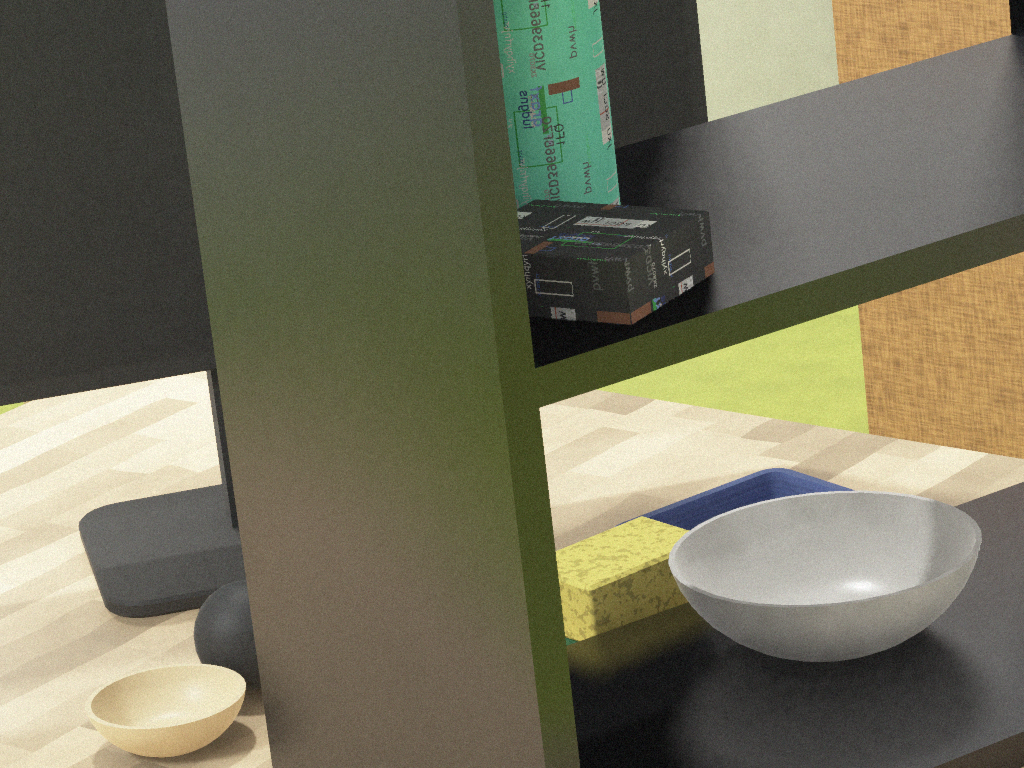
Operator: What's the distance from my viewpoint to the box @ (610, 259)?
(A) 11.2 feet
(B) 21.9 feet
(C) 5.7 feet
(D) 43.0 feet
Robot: C
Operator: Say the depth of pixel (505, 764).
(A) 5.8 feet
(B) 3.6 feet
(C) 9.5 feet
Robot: A
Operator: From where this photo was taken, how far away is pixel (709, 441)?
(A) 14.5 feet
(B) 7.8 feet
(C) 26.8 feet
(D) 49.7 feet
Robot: B
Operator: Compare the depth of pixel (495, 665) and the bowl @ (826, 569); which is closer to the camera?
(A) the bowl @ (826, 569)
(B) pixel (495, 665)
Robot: B
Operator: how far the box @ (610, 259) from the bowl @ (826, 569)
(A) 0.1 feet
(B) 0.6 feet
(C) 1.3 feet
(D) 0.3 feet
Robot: C
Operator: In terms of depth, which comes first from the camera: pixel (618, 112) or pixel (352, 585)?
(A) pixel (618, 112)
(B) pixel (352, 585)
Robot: B
